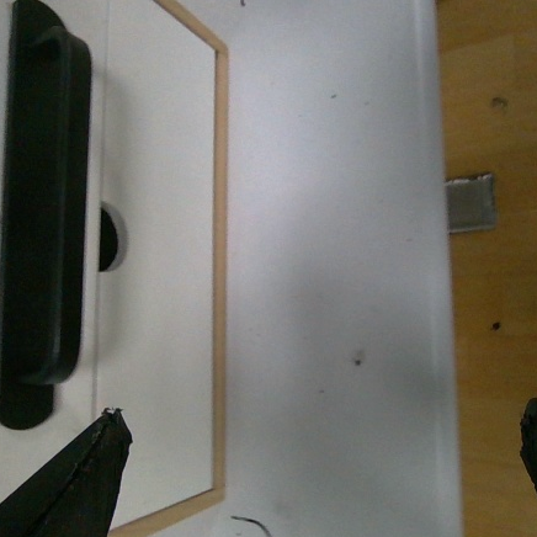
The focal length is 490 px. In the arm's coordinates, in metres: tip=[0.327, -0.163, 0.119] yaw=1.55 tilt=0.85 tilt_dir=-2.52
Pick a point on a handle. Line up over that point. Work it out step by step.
Handle: pixel (44, 221)
Going straight down, the gripper lands at: (485, 379)
Offset right in the image ≈ -0.150 m
Offset up in the image ≈ 0.068 m
Image right, in the arm's axes = (cos(yaw), sin(yaw)) = (cos(1.55), sin(1.55)) = (0.021, 1.000)
Image up, in the arm's axes = (-sin(yaw), cos(yaw)) = (-1.000, 0.021)
Move = offset right · image right + offset up · image up = -0.150 · (0.021, 1.000) + 0.068 · (-1.000, 0.021) = (-0.071, -0.149) m
Target = tip + move = (0.327, -0.163) + (-0.071, -0.149) = (0.256, -0.312) m
Length of the move = √((-0.071)² + (-0.149)²) = 0.165 m
Lined up to begin with (within 0.02 m)? 0.165 ≥ 0.02, so no
